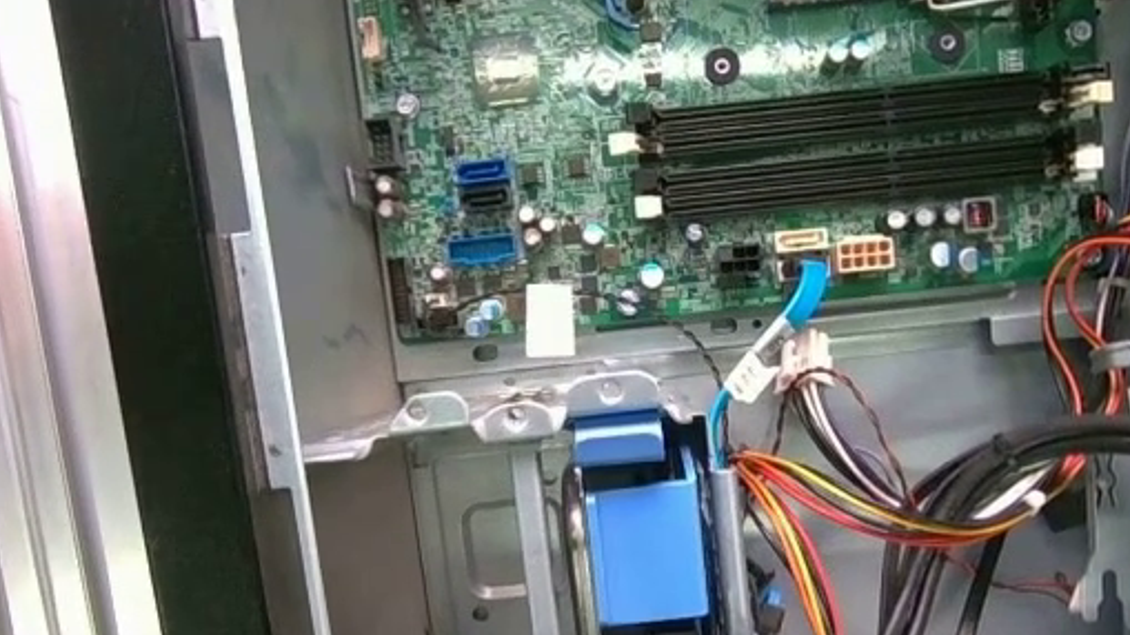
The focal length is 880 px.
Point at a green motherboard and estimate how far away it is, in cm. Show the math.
Position in the image: (651, 103)
Edge pixels: (365, 118), (1077, 85)
Apparent size = √((1077 - 365)² + (118 - 85)²) = 713 px
True size ≈ 23.3 cm
Depth = focal length × true size / apparent size = 880 × 23.3 / 713 = 28.8 cm
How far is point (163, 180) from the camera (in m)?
0.14
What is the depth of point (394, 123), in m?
0.29
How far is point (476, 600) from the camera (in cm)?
32.8
